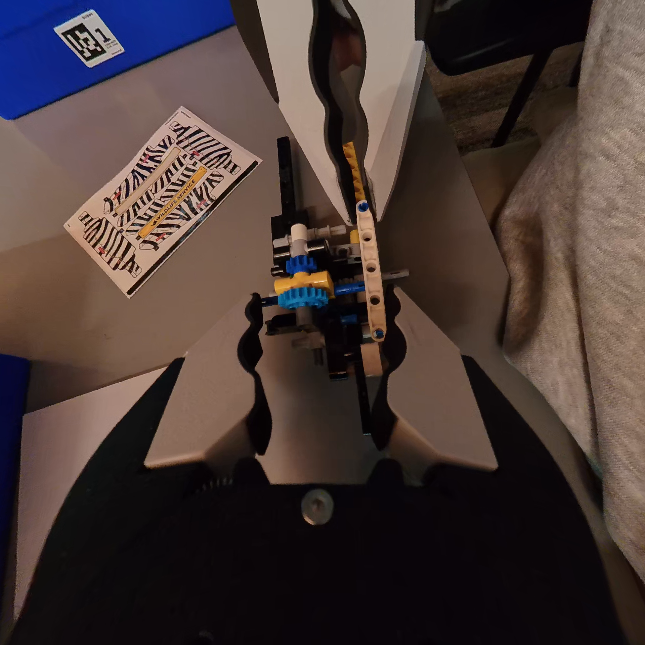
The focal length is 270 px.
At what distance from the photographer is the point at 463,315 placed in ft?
0.51

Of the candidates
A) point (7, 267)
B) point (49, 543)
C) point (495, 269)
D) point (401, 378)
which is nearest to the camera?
point (49, 543)

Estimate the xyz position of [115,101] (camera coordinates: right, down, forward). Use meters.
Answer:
(-0.200, -0.213, 0.261)

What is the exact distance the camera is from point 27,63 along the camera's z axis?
24.4 centimetres

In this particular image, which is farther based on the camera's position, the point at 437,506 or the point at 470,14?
the point at 470,14

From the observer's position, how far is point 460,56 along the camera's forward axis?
19.3 cm

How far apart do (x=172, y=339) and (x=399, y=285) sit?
15.5 centimetres

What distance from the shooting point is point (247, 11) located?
0.371 feet

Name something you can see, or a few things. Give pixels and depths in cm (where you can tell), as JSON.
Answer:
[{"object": "table", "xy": [70, 331], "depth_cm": 20.2}, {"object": "blue box", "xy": [87, 42], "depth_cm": 24.2}, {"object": "zebra-striped sticker sheet", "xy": [160, 202], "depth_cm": 21.9}, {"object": "white beam", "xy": [370, 268], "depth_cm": 12.5}, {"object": "yellow beam", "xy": [352, 164]}]

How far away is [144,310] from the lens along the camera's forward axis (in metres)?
0.20

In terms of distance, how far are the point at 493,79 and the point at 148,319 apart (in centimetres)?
147.4

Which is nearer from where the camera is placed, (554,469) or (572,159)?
(554,469)

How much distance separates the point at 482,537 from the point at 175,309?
0.658 feet

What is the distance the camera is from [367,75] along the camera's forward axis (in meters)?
0.10

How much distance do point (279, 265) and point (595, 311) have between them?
0.13 m

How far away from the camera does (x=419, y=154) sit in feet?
0.62

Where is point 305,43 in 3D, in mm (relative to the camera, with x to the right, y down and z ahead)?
(-7, -113, 109)

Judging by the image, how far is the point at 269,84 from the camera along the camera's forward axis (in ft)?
0.40
